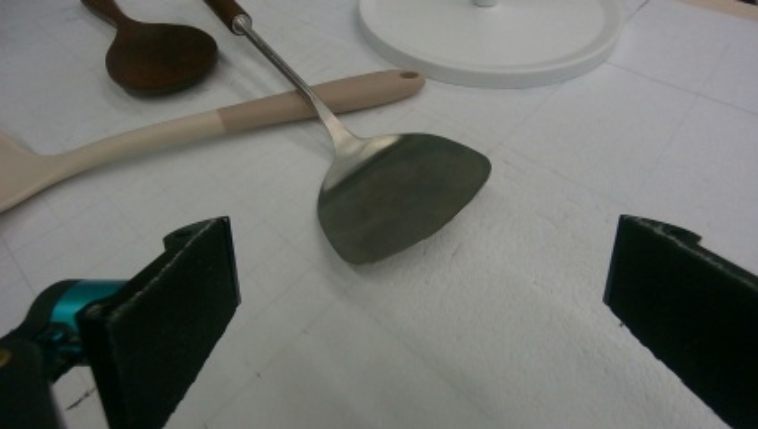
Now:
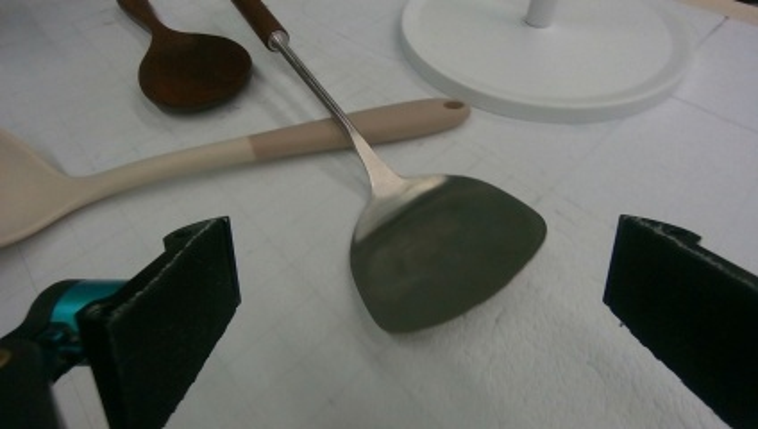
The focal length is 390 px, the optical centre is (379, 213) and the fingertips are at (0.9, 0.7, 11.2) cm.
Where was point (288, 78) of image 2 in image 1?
[253, 61]
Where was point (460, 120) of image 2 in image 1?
[415, 89]
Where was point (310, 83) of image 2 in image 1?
[273, 60]
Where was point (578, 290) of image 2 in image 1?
[525, 224]
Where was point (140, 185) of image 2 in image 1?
[113, 159]
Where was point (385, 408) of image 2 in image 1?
[354, 332]
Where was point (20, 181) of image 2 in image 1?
out of view
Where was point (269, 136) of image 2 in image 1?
[237, 109]
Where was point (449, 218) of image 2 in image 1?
[407, 168]
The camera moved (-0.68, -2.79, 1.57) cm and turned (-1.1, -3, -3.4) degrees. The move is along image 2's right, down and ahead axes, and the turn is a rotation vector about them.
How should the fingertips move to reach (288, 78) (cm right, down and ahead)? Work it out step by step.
Same point in image 1: (253, 61)
Lens distortion: small
Corrected for the turn = (253, 61) rotated by (1.1, 3, 3.4) degrees = (284, 48)
Parallax in y = 48 − 78 = -30 px
Pixels from centre = 48 − 213 = -165 px
Depth = (focal length × move down − pixels from centre × move ahead) / parallax = (390 × (-2.79) − (-165) × 1.57) / (-30) = (-1088.1 − (-259.05)) / (-30) = -829.05 / (-30) = 27.6 cm
Right of the camera = (x − centre x) × depth / focal length = (288 − 379) × 27.6 / 390 = -6.4 cm
Down from the camera = (y − centre y) × depth / focal length = (78 − 213) × 27.6 / 390 = -9.6 cm
From the fingertips = (right, down, depth) − fingertips = (-6.4, -9.6, 27.6) − (0.9, 0.7, 11.2) = (-7.3, -10.3, 16.4) cm
Would closing now pinch that exact spot? no
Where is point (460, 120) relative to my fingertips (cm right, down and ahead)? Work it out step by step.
Same point in image 1: (415, 89)
Lens distortion: small
Corrected for the turn = (415, 89) rotated by (1.1, 3, 3.4) degrees = (444, 83)
Parallax in y = 83 − 120 = -37 px
Pixels from centre = 83 − 213 = -130 px
Depth = (focal length × move down − pixels from centre × move ahead) / parallax = (390 × (-2.79) − (-130) × 1.57) / (-37) = (-1088.1 − (-204.1)) / (-37) = -884 / (-37) = 23.9 cm
Right of the camera = (x − centre x) × depth / focal length = (460 − 379) × 23.9 / 390 = 5.0 cm
Down from the camera = (y − centre y) × depth / focal length = (120 − 213) × 23.9 / 390 = -5.7 cm
From the fingertips = (right, down, depth) − fingertips = (5.0, -5.7, 23.9) − (0.9, 0.7, 11.2) = (4.1, -6.4, 12.7) cm
Would closing now pinch that exact spot? no
